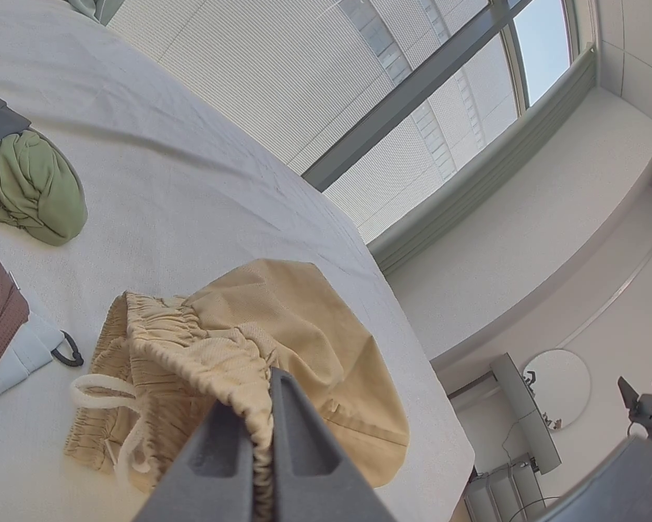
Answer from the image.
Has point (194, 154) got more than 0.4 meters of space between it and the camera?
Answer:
Yes
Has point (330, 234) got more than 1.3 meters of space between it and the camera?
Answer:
No
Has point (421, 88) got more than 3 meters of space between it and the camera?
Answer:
No
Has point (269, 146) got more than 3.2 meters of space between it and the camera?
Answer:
No
